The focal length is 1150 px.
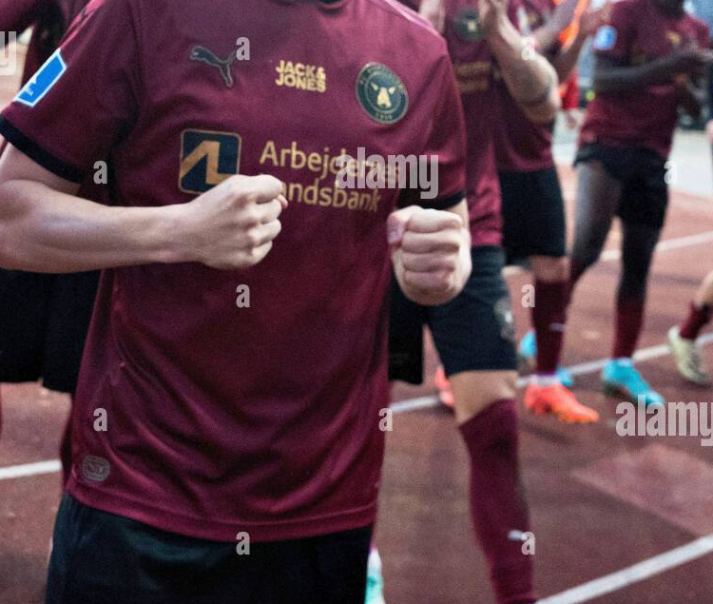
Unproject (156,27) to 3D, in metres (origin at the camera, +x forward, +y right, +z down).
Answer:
(1.87, -0.33, -0.45)

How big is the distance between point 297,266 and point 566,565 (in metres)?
2.75

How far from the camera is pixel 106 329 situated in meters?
2.05

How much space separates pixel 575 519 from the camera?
4712 mm

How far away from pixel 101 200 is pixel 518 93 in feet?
6.76

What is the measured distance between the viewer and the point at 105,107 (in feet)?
6.09

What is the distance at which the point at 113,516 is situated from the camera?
76.3 inches

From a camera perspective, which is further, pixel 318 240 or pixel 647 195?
pixel 647 195

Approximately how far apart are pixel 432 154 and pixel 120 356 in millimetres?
717

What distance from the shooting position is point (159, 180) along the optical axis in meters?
1.92

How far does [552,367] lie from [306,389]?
4.09 meters

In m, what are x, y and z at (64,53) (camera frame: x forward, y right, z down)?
(1.87, -0.48, -0.41)

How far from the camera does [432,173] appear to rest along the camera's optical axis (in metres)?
2.22

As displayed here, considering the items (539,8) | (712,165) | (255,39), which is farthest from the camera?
(712,165)

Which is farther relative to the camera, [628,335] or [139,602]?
[628,335]

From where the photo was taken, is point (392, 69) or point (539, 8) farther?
point (539, 8)

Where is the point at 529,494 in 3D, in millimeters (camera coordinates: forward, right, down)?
(4895, 729, 807)

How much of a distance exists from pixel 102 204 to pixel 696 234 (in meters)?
9.79

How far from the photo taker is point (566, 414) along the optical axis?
5.78 m

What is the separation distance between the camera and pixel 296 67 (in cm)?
193

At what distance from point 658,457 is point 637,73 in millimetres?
1933

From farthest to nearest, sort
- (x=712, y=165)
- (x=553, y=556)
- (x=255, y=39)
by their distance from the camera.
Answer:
(x=712, y=165) > (x=553, y=556) > (x=255, y=39)

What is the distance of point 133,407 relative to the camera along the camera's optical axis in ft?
6.42
